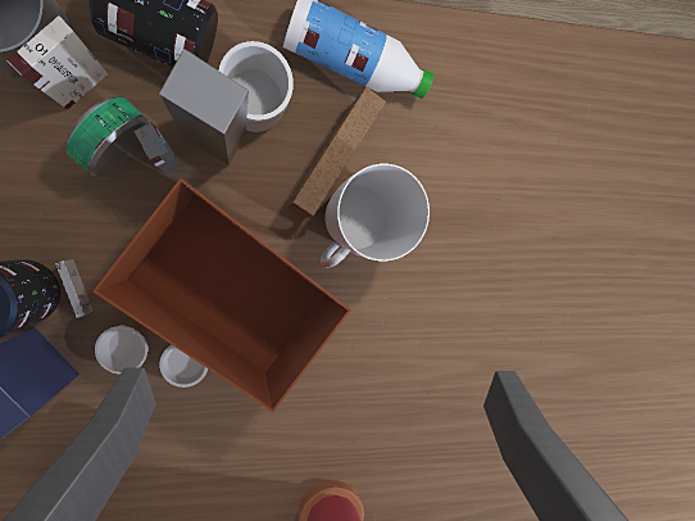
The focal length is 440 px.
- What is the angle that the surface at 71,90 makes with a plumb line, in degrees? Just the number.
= 0
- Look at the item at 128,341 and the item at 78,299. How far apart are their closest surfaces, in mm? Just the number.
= 27
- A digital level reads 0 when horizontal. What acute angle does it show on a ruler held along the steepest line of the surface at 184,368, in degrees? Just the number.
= 0
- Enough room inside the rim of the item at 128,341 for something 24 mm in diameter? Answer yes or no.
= yes
